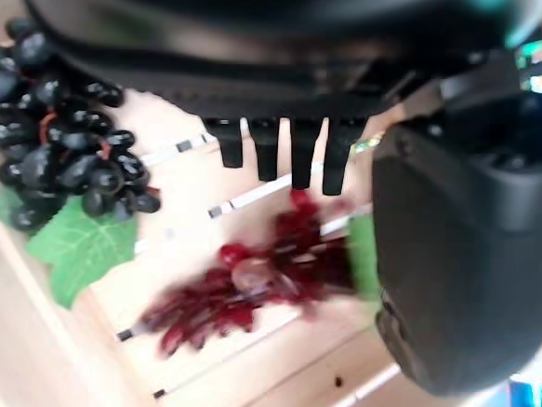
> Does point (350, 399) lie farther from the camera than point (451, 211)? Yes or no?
yes
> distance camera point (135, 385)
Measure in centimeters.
22.5 cm
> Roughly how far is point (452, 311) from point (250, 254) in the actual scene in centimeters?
17.7 cm
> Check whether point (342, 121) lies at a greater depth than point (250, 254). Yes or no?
no
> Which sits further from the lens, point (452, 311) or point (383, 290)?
point (383, 290)
